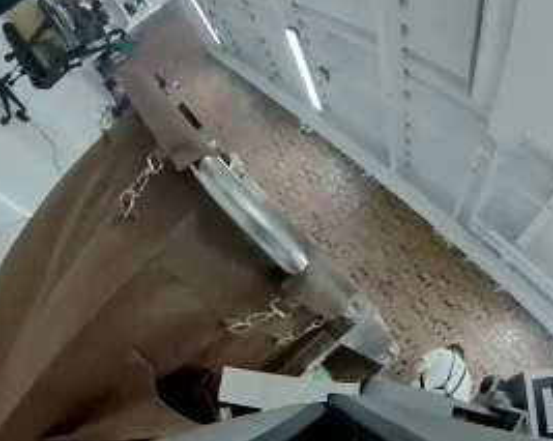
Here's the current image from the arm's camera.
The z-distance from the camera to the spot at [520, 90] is 130.6 centimetres.
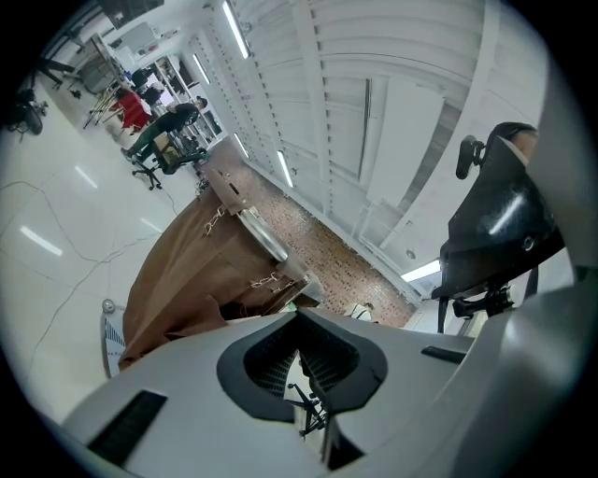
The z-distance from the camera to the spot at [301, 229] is 349.0 centimetres.
